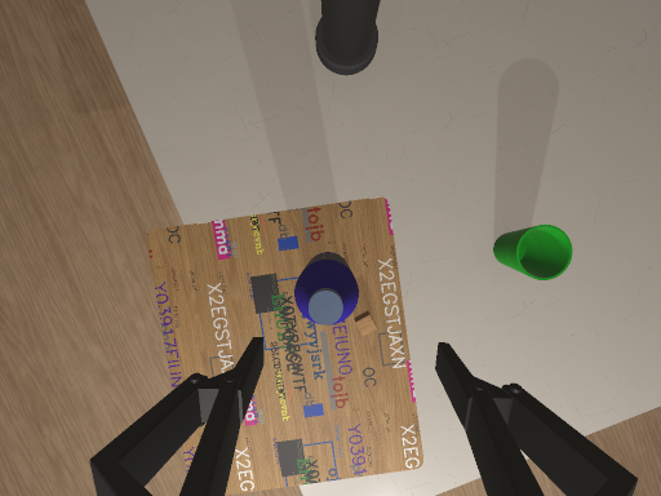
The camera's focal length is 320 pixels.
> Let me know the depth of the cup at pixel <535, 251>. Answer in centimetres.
46.5
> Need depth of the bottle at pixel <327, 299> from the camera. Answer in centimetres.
27.5
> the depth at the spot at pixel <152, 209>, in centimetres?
109.4
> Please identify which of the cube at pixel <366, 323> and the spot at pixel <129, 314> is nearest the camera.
cube at pixel <366, 323>
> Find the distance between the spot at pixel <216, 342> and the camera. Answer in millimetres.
495
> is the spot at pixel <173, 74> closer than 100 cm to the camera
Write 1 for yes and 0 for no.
1
